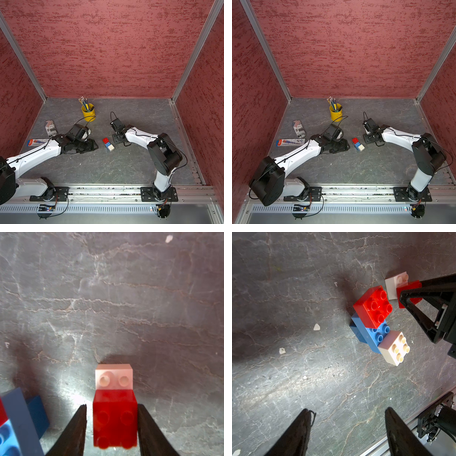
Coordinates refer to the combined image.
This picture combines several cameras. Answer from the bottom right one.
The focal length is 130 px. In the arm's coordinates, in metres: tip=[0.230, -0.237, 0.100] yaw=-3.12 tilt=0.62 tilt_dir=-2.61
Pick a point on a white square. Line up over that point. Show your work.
White square: pixel (395, 347)
Spot straight below the gripper: (312, 372)
Offset right in the image: about 0.086 m
Offset up in the image: about 0.034 m
Image right, in the arm's axes = (cos(yaw), sin(yaw)) = (cos(-3.12), sin(-3.12)) = (-1.000, -0.022)
Image up, in the arm's axes = (-sin(yaw), cos(yaw)) = (0.022, -1.000)
Move = offset right * image right + offset up * image up = 0.086 * (-1.000, -0.022) + 0.034 * (0.022, -1.000) = (-0.085, -0.036) m
Goal = tip + move = (0.230, -0.237) + (-0.085, -0.036) = (0.145, -0.273) m
Length of the move = sqrt((-0.085)^2 + (-0.036)^2) = 0.092 m
Lined up before the move (within 0.02 m)? 0.092 >= 0.02, so no
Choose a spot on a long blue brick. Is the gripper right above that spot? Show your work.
Long blue brick: pixel (378, 333)
Spot straight below the gripper: (312, 372)
Offset right in the image: about 0.078 m
Offset up in the image: about 0.049 m
Image right, in the arm's axes = (cos(yaw), sin(yaw)) = (cos(-3.12), sin(-3.12)) = (-1.000, -0.022)
Image up, in the arm's axes = (-sin(yaw), cos(yaw)) = (0.022, -1.000)
Move = offset right * image right + offset up * image up = 0.078 * (-1.000, -0.022) + 0.049 * (0.022, -1.000) = (-0.077, -0.051) m
Goal = tip + move = (0.230, -0.237) + (-0.077, -0.051) = (0.153, -0.288) m
Length of the move = sqrt((-0.077)^2 + (-0.051)^2) = 0.092 m
Lined up (within 0.02 m)? 0.092 >= 0.02, so no
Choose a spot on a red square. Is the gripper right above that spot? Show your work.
Red square: pixel (373, 306)
Spot straight below the gripper: (312, 372)
Offset right in the image: about 0.050 m
Offset up in the image: about 0.079 m
Image right, in the arm's axes = (cos(yaw), sin(yaw)) = (cos(-3.12), sin(-3.12)) = (-1.000, -0.022)
Image up, in the arm's axes = (-sin(yaw), cos(yaw)) = (0.022, -1.000)
Move = offset right * image right + offset up * image up = 0.050 * (-1.000, -0.022) + 0.079 * (0.022, -1.000) = (-0.048, -0.080) m
Goal = tip + move = (0.230, -0.237) + (-0.048, -0.080) = (0.182, -0.317) m
Length of the move = sqrt((-0.048)^2 + (-0.080)^2) = 0.093 m
Lined up (within 0.02 m)? 0.093 >= 0.02, so no
